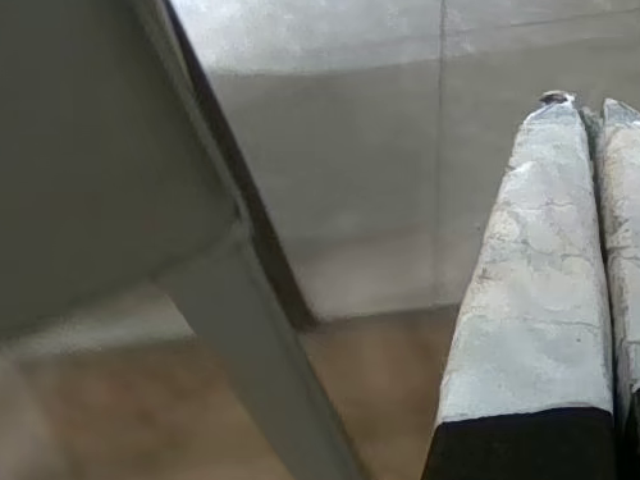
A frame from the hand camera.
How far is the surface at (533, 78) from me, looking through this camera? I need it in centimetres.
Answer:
approximately 127.7 centimetres
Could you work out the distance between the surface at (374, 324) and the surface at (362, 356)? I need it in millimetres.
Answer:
approximately 46 millimetres
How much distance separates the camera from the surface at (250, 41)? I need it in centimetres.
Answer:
approximately 156.3 centimetres
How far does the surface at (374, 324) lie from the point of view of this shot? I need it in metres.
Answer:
approximately 1.032 metres
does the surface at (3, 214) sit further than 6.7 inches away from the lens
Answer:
yep
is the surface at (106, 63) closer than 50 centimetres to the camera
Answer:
yep
